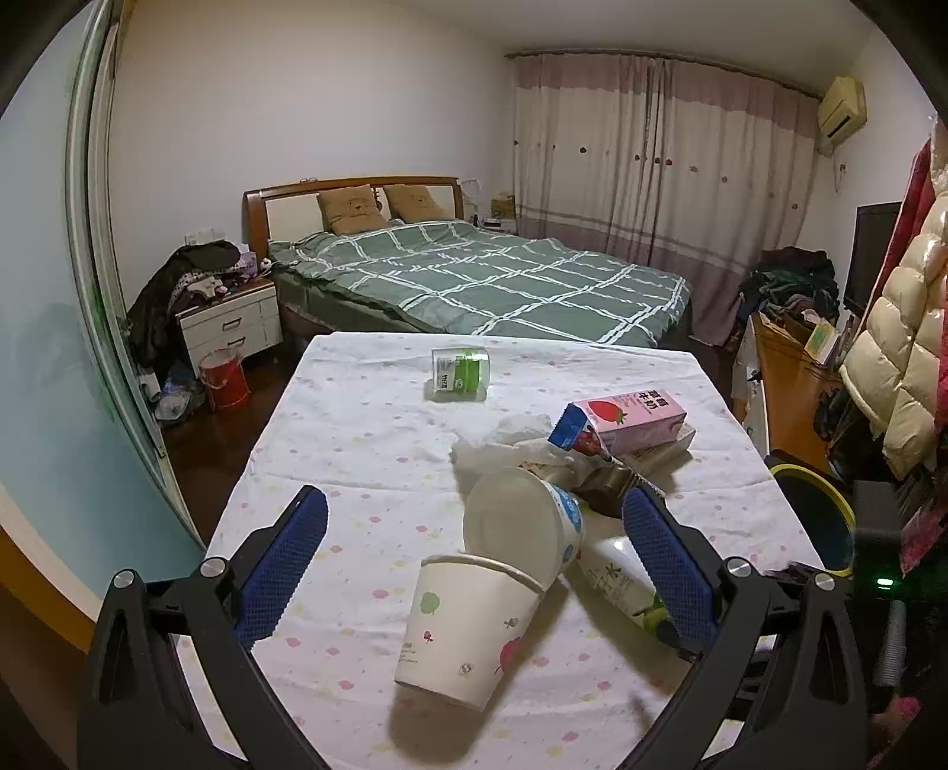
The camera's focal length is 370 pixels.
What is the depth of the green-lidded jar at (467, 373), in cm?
48.0
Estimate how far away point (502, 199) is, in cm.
347.6
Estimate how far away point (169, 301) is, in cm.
137.9
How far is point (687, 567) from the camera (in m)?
0.071
